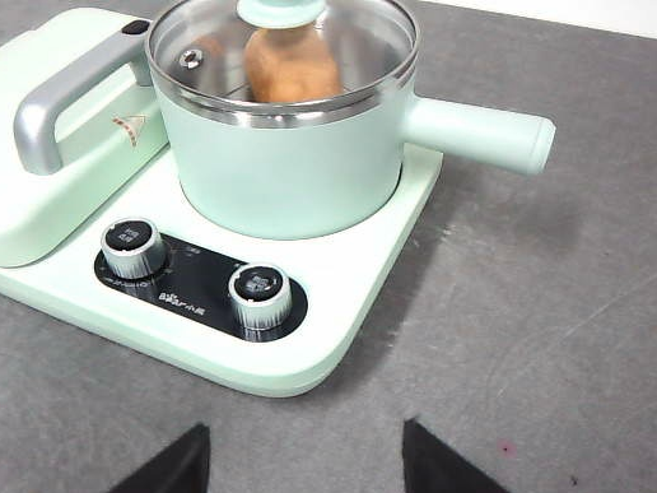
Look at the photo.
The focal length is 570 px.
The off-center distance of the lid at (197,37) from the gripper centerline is 2.6 inches to the left.
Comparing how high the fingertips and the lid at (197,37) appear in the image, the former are lower.
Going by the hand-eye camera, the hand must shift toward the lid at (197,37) up.
